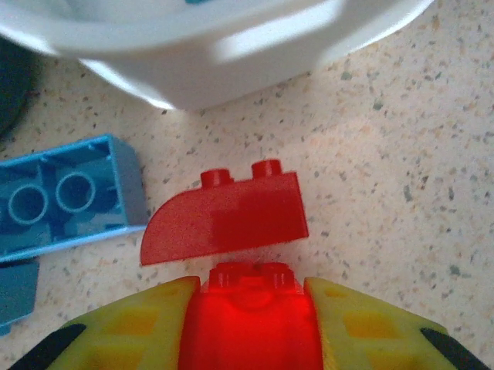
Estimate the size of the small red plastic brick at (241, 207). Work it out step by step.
Physical span ≈ 4.3 cm
Edges: (149, 223), (300, 197)
Span in the image = sqrt((300 - 149)^2 + (223 - 197)^2) = 153 px
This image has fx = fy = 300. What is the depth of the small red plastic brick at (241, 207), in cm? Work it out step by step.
Depth = focal length * physical span / span in the image = 300 * 4.3 / 153 = 8.4 cm
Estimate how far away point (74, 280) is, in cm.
11.4
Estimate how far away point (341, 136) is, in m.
0.117
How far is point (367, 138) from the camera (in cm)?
11.7
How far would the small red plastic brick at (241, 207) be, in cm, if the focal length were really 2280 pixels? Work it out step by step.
Depth = focal length * physical span / span in the image = 2280 * 4.3 / 153 = 64.1 cm
